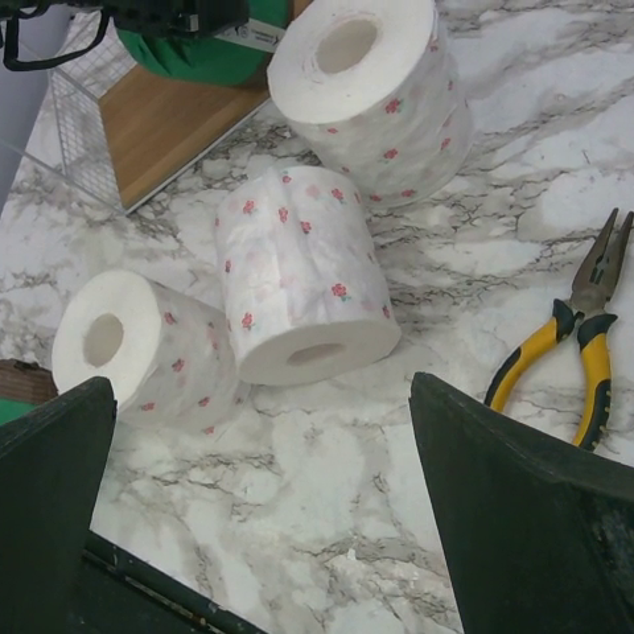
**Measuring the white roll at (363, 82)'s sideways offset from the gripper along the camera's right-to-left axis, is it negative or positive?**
negative

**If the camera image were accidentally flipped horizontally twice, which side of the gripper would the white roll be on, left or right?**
right

